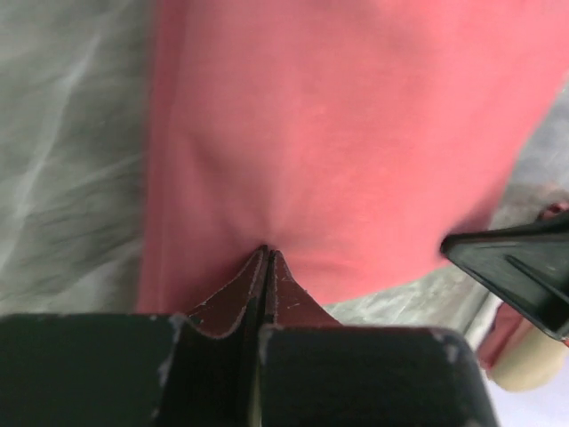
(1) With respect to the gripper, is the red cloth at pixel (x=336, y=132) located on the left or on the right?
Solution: Hmm, right.
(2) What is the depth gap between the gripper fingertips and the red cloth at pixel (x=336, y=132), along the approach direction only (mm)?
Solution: The red cloth at pixel (x=336, y=132) is 33 millimetres ahead.
